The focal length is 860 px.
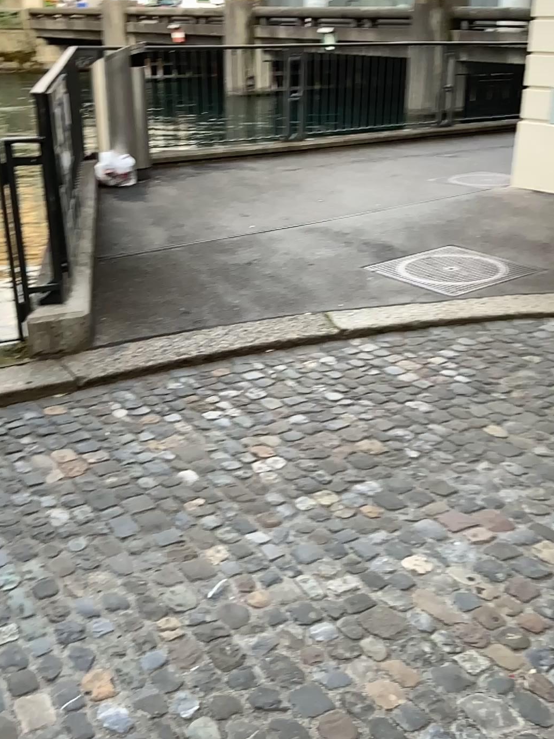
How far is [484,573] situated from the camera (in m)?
2.48

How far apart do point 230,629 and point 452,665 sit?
0.59m

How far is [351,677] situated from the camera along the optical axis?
208cm

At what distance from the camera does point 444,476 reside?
3.07 m

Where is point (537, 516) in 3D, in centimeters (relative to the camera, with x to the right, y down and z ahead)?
(85, 48, 277)

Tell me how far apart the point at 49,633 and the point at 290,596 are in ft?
2.19

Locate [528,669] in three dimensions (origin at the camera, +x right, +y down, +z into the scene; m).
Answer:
(0.62, 0.74, 2.08)

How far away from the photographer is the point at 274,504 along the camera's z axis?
115 inches

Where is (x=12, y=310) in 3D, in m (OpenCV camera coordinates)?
(-1.36, -0.30, 4.48)

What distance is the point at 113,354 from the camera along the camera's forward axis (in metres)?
4.29

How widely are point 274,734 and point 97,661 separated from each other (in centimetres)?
54

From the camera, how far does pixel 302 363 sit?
4269 millimetres

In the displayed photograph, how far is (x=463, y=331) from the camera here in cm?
464

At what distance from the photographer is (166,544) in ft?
8.91

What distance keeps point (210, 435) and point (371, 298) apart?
6.01 ft

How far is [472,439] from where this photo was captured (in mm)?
3351
